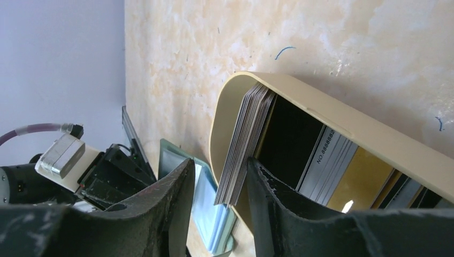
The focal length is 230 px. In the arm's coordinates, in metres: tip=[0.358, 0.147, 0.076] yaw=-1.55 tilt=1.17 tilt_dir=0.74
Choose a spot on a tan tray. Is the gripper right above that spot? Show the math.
Tan tray: pixel (424, 164)
Where the gripper would land: (230, 160)
Gap right in the picture ≈ 0.095 m
Gap up in the picture ≈ 0.014 m
Picture right, in the arm's axes = (cos(yaw), sin(yaw)) = (cos(-1.55), sin(-1.55)) = (0.021, -1.000)
Picture up, in the arm's axes = (-sin(yaw), cos(yaw)) = (1.000, 0.021)
Move = gap right * picture right + gap up * picture up = 0.095 * (0.021, -1.000) + 0.014 * (1.000, 0.021) = (0.016, -0.095) m
Goal = tip + move = (0.358, 0.147) + (0.016, -0.095) = (0.374, 0.052) m
Length of the move = sqrt(0.016^2 + (-0.095)^2) = 0.096 m
Lined up (within 0.02 m)? 0.096 >= 0.02, so no
